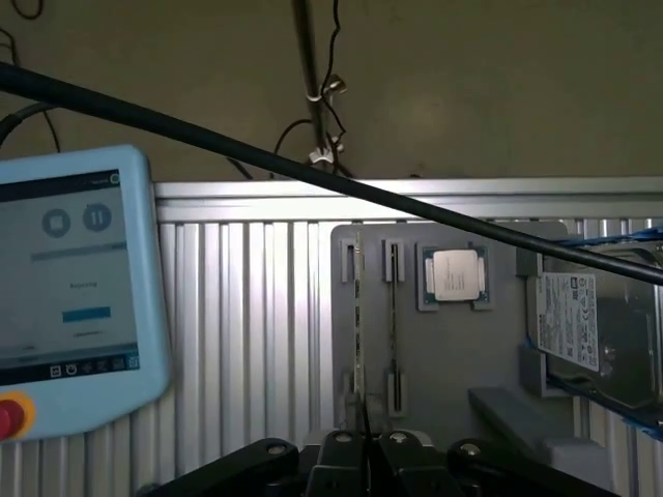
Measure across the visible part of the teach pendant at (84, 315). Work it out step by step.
Physical span ~ 22.4 cm
Edge pixels: (84, 151), (84, 431)
Span in pixels = 431 - 151 = 280 px
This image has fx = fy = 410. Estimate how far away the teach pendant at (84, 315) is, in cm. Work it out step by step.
Depth = focal length * physical span / span in pixels = 410 * 22.4 / 280 = 32.8 cm
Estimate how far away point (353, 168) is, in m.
1.210
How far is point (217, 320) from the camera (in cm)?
35.9
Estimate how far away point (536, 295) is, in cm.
33.3
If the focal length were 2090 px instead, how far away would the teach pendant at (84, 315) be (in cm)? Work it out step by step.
Depth = focal length * physical span / span in pixels = 2090 * 22.4 / 280 = 167.2 cm
